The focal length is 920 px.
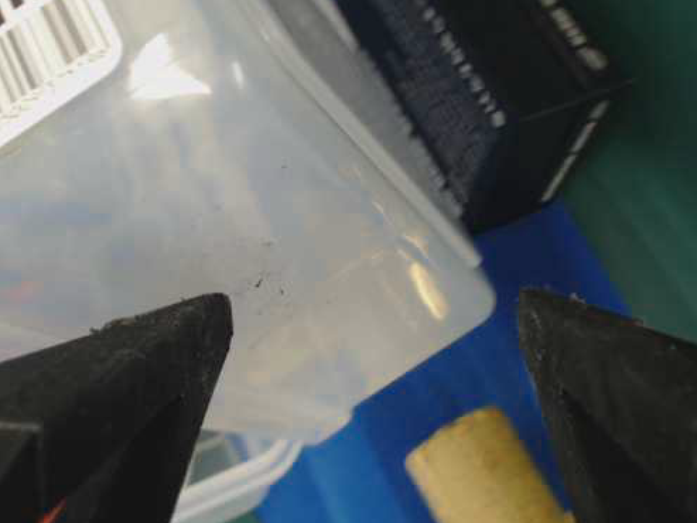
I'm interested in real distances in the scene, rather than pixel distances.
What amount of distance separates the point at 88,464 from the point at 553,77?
29.5cm

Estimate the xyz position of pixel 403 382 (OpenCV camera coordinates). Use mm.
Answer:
(24, 52, 392)

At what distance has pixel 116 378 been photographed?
11.6 centimetres

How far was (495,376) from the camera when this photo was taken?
1.301 feet

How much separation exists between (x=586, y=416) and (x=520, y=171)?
0.268 meters

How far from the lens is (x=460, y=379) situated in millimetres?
395

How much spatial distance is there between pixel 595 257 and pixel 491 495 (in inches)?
6.05

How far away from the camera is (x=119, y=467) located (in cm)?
12.6

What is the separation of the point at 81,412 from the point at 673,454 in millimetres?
66

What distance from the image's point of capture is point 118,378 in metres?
0.116

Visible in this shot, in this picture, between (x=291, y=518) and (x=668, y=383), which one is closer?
(x=668, y=383)

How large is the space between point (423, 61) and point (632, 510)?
306 mm

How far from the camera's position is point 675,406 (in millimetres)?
97

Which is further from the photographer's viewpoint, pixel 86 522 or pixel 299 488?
pixel 299 488

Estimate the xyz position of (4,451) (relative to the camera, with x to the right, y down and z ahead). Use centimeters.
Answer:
(-3.3, 1.8, 8.8)

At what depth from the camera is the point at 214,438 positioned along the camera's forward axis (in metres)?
0.364

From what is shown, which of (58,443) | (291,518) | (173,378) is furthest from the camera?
(291,518)

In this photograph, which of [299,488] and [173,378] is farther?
[299,488]

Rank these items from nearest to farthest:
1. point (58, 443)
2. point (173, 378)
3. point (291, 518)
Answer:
point (58, 443) < point (173, 378) < point (291, 518)

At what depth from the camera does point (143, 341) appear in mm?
125

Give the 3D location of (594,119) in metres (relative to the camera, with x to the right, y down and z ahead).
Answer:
(0.102, -0.059, 0.379)

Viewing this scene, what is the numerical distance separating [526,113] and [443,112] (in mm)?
52

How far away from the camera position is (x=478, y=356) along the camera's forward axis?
0.401 metres
